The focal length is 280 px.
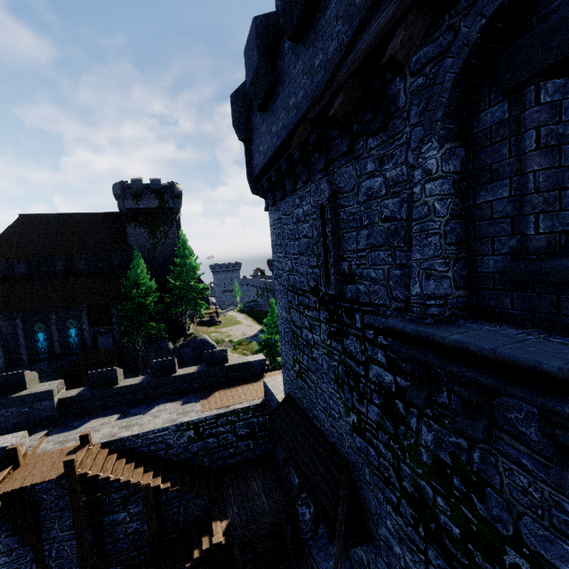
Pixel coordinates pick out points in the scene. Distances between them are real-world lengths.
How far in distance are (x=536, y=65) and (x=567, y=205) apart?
1.51 metres

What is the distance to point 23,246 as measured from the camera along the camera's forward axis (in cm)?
3328

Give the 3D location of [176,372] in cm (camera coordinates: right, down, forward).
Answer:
(-629, 510, 1658)

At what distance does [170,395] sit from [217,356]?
3.30 m

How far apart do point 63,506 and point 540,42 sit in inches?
741

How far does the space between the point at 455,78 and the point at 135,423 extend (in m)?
16.3

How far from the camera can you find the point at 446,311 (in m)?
3.95

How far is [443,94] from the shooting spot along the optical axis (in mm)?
3604

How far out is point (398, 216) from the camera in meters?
4.66

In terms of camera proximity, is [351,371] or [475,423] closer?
[475,423]

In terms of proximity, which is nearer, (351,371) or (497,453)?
(497,453)

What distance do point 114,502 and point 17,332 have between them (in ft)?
94.3

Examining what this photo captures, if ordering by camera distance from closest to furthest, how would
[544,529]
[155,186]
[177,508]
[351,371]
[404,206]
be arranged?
[544,529], [404,206], [351,371], [177,508], [155,186]

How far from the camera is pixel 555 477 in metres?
2.73

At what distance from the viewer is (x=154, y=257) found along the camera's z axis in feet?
124

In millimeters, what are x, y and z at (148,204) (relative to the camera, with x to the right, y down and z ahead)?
(-17554, -10349, 36594)

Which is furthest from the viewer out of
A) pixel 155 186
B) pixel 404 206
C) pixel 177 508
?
pixel 155 186

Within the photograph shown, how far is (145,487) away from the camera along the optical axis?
11094mm

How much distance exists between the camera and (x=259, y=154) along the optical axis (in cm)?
1030

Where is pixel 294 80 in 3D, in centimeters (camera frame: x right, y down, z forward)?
(25, -493, 688)

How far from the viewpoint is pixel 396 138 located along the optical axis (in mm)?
4531

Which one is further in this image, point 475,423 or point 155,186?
point 155,186

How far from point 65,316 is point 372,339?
124ft
